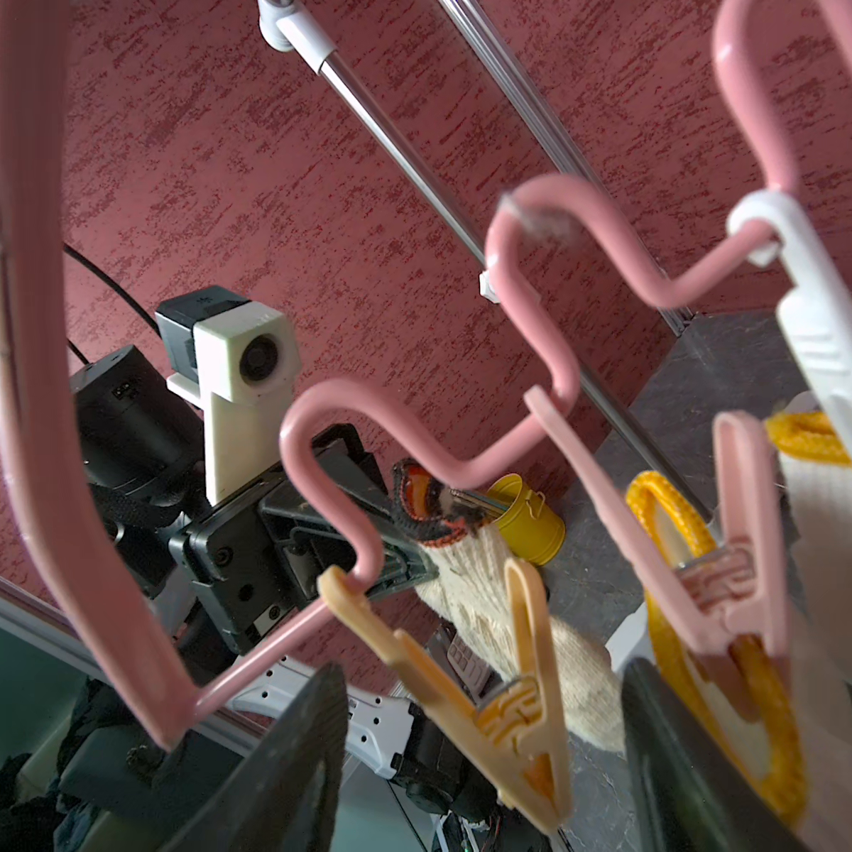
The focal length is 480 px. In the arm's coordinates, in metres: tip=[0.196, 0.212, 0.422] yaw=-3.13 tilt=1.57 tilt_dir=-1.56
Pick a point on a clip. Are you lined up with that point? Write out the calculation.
Clip: pixel (510, 735)
Spot straight below the gripper: (484, 689)
Offset right in the picture ≈ -0.004 m
Offset up in the picture ≈ -0.001 m
Picture right, in the arm's axes = (cos(yaw), sin(yaw)) = (cos(-3.13), sin(-3.13)) = (-1.000, -0.012)
Picture up, in the arm's axes = (-sin(yaw), cos(yaw)) = (0.012, -1.000)
Move = offset right × picture right + offset up × picture up = -0.004 × (-1.000, -0.012) + (-0.001) × (0.012, -1.000) = (0.004, 0.001) m
New position = tip + move = (0.196, 0.212) + (0.004, 0.001) = (0.200, 0.213) m
Length of the move = √(0.004² + 0.001²) = 0.004 m
Lined up (within 0.02 m)? 0.004 < 0.02, so yes
